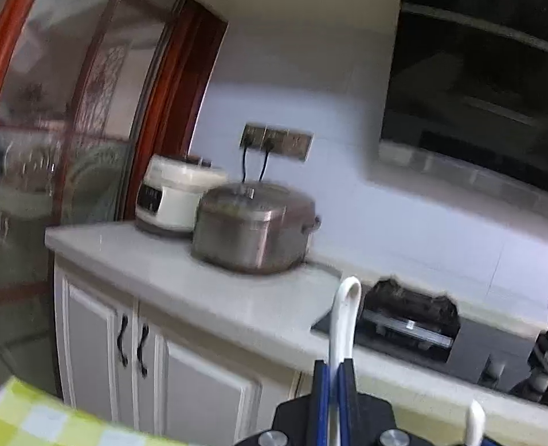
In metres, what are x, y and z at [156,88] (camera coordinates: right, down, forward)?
(-0.459, -0.520, 1.238)

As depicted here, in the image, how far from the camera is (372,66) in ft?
3.458

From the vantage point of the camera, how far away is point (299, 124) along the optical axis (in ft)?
3.827

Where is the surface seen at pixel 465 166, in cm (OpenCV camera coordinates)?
(50.5, -17.0, 85.0)

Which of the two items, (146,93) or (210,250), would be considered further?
(146,93)

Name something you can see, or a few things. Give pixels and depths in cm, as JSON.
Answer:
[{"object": "white spoon", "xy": [336, 395], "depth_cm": 9.6}]

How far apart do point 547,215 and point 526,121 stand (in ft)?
0.950

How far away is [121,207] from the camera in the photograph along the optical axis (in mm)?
1313

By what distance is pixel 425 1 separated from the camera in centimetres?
68.0

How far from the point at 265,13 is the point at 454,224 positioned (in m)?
0.980

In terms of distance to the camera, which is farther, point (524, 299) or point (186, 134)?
point (186, 134)

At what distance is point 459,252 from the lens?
949mm

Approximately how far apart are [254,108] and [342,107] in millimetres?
323

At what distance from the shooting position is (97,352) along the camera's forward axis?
0.798m

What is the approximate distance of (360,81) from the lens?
107.3cm

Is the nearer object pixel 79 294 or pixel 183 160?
pixel 79 294

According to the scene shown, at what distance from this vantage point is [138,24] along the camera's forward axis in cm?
108.4

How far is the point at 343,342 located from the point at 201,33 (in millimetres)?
1459
